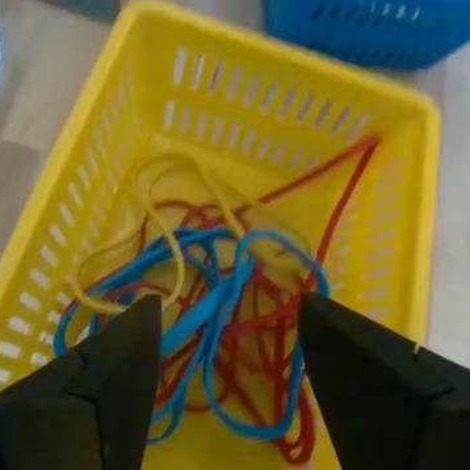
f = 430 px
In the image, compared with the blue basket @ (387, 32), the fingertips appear lower.
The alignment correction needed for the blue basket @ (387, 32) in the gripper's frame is 0.078 m to the right and 0.078 m up.
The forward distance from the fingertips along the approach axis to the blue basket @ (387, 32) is 0.120 m.
